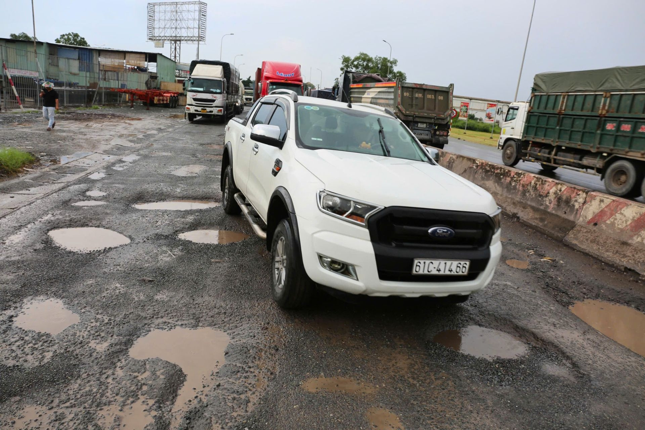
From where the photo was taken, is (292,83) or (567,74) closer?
(567,74)

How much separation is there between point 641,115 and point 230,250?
10.1m

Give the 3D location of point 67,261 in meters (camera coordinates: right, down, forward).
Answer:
(-2.54, 0.46, 4.58)

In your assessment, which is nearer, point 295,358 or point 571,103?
point 295,358

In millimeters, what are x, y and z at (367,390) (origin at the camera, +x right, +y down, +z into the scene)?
(277, 1090, 2861)

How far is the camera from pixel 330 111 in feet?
16.1

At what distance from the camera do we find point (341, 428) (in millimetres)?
2486

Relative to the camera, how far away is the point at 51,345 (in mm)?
3062

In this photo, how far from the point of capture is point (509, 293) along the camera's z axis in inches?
185

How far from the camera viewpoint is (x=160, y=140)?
15625mm

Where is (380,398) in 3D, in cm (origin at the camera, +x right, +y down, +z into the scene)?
(35, 111, 279)

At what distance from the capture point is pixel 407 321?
12.7ft

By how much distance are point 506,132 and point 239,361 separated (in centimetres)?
1637

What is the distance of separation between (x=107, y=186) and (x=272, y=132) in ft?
16.6

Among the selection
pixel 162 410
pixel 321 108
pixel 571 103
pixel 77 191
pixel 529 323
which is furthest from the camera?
pixel 571 103

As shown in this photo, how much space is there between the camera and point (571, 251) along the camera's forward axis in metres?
6.29

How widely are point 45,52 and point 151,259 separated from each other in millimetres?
47808

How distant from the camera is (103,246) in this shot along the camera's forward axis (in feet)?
16.6

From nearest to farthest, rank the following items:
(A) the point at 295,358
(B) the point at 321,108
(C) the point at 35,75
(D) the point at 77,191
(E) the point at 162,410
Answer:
(E) the point at 162,410
(A) the point at 295,358
(B) the point at 321,108
(D) the point at 77,191
(C) the point at 35,75

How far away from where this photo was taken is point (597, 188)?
43.9 feet

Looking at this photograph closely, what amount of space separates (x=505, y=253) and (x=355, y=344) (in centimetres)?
346

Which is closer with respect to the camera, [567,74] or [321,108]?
[321,108]

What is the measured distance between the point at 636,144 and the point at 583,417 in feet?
33.2
